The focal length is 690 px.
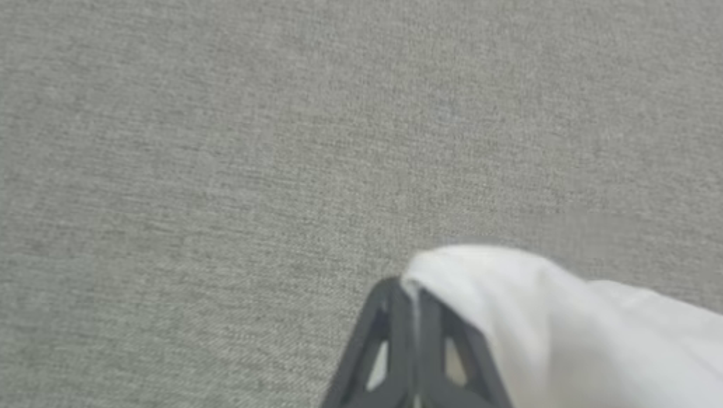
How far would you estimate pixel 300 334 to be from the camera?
181mm

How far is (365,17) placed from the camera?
27.0 centimetres

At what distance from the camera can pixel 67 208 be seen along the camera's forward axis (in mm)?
195

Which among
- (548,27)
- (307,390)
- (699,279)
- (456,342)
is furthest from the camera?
(548,27)

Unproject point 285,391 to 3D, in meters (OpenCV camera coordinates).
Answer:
(-0.019, 0.046, 0.172)

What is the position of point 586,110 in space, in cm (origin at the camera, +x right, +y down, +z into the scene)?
(8.4, -3.6, 25.3)

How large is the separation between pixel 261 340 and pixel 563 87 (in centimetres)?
15.3

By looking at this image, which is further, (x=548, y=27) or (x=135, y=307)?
(x=548, y=27)

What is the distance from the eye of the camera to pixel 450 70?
257 millimetres

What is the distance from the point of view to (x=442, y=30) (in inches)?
10.74

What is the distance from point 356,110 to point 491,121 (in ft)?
0.155

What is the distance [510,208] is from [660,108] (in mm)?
91

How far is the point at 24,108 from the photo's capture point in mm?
216

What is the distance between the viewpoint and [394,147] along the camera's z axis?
0.743ft

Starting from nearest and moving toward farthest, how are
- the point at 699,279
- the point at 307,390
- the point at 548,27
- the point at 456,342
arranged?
the point at 456,342
the point at 307,390
the point at 699,279
the point at 548,27

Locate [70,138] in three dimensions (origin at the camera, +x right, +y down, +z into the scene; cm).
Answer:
(-8.2, -1.9, 21.1)

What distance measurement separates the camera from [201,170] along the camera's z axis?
209 millimetres

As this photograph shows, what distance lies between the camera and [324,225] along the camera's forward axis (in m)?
0.202

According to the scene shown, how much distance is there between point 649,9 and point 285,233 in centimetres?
21.6

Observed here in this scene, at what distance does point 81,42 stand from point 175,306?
105 millimetres

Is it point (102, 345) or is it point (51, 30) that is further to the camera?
point (51, 30)

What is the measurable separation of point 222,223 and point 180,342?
37mm

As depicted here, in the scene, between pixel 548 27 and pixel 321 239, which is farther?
pixel 548 27
